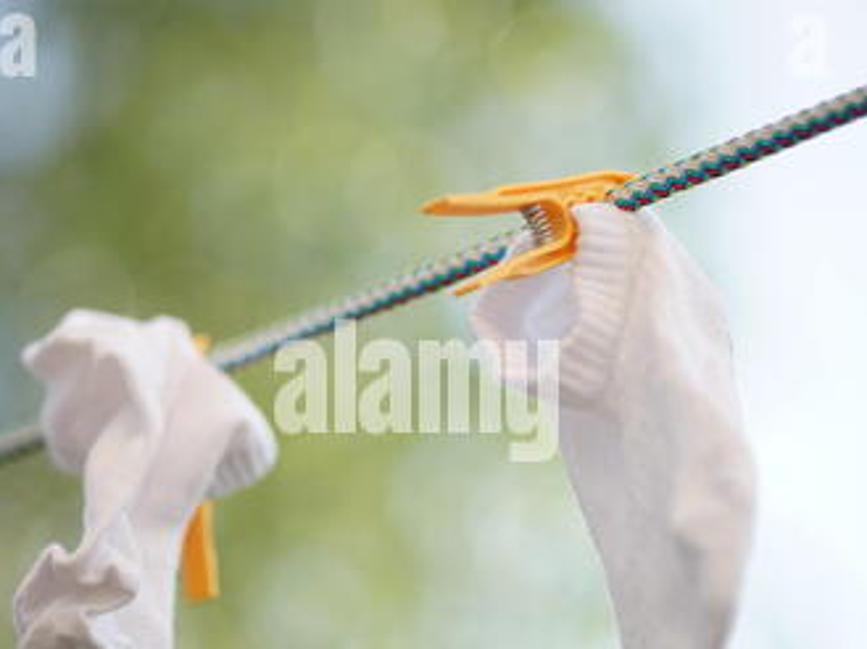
Input: Estimate the distance that separates the white sock at [646, 441] and the orange clothespin at [201, 542]. (in meters) Reply in plain English.
Output: roughly 0.178 metres
Input: Camera-to-orange clothespin at [201, 542] range in meters? Reply in plain English.
Output: About 0.558 metres from the camera.
Input: How far is the white sock at [646, 441] from where the picture was taken in meters? Reply in plain English.
Output: Around 0.428 metres.
